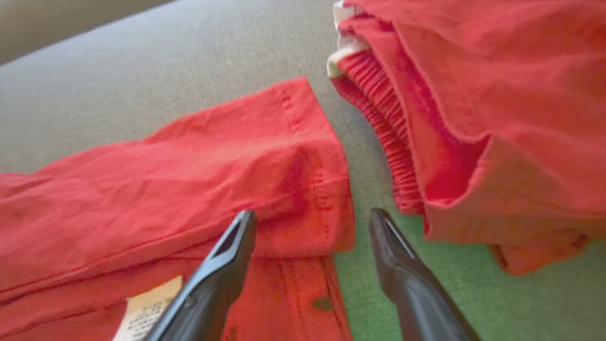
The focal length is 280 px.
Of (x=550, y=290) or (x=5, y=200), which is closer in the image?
(x=550, y=290)

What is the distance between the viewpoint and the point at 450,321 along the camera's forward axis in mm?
58

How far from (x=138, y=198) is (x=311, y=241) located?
3.40 inches

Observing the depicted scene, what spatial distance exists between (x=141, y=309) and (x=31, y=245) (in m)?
0.067

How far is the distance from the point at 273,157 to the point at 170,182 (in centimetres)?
5.3

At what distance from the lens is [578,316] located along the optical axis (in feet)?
0.309

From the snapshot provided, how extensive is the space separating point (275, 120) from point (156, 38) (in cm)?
16.4

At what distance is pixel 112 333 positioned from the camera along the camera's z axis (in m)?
0.114

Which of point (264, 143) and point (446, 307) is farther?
point (264, 143)

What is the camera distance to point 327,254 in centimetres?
11.8

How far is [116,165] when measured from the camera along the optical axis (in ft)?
0.502

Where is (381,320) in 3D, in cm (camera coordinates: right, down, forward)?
(3.1, 6.0, 10.6)

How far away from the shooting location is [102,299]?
0.393 feet

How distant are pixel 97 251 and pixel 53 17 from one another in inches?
19.06

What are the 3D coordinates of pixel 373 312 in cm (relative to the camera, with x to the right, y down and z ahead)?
(2.8, 5.7, 10.8)

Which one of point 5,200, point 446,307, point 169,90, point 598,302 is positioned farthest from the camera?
point 169,90

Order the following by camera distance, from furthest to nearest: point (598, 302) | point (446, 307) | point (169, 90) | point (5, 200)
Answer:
point (169, 90), point (5, 200), point (598, 302), point (446, 307)

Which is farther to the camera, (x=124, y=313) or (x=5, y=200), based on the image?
(x=5, y=200)

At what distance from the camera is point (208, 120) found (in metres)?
0.156

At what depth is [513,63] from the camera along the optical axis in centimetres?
10.8

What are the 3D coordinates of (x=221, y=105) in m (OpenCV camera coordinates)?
(-0.045, -0.035, 0.158)

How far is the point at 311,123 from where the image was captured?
13.5 cm

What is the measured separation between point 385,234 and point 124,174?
133 mm
